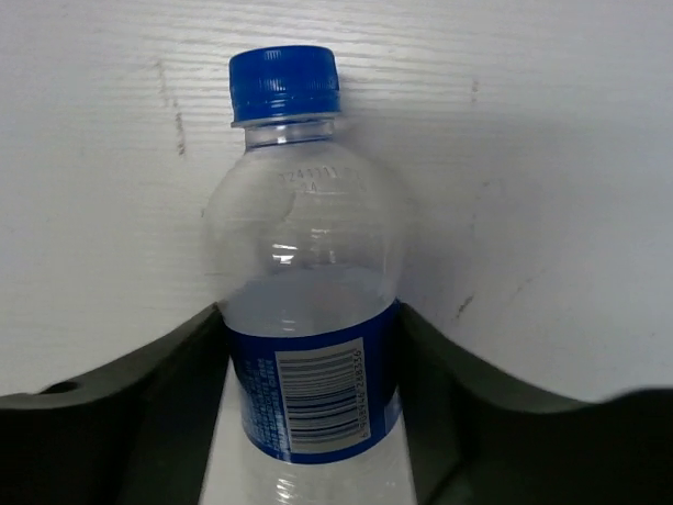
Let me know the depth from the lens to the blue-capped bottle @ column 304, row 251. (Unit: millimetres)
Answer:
Measured from the camera, the blue-capped bottle @ column 304, row 251 is 118 mm away.
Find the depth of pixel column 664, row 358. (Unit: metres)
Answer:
In this image, the depth of pixel column 664, row 358 is roughly 0.171 m.
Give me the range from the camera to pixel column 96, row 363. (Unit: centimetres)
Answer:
The camera is separated from pixel column 96, row 363 by 18.7 cm.
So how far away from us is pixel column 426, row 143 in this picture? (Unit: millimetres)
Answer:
Along the camera's viewing axis, pixel column 426, row 143 is 153 mm out.
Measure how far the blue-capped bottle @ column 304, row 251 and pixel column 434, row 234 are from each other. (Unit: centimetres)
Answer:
The distance of the blue-capped bottle @ column 304, row 251 from pixel column 434, row 234 is about 6.4 cm.
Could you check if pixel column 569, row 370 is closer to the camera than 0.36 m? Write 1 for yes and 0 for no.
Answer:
1
